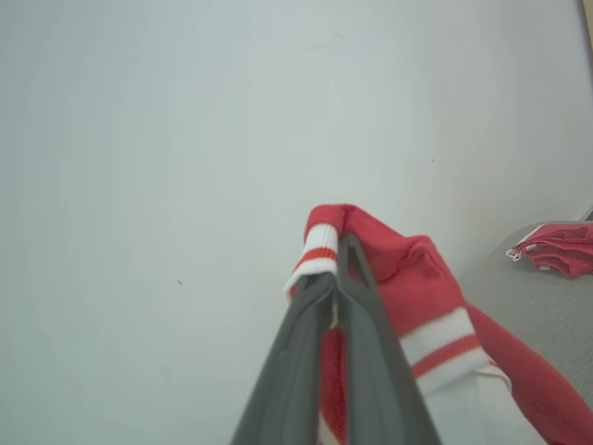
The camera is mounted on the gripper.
[request] Of point (38, 193) and point (576, 165), which lies nearer to the camera?
Options: point (38, 193) | point (576, 165)
[reply] point (38, 193)
[request] Tell me the distance between the camera and point (446, 219).
Options: 17.0 cm | 34.4 cm | 8.4 cm | 69.6 cm
[reply] 69.6 cm
[request] Under 90 cm from the camera, point (36, 293)?
Options: No | Yes
[reply] Yes
[request] Estimate how far from the lens point (167, 311) is.
Options: 16.8 cm | 48.1 cm | 28.4 cm
[reply] 48.1 cm
[request] Depth of point (579, 180) from the viewer?
Options: 92.8 cm | 399.7 cm | 151.0 cm | 245.7 cm
[reply] 92.8 cm
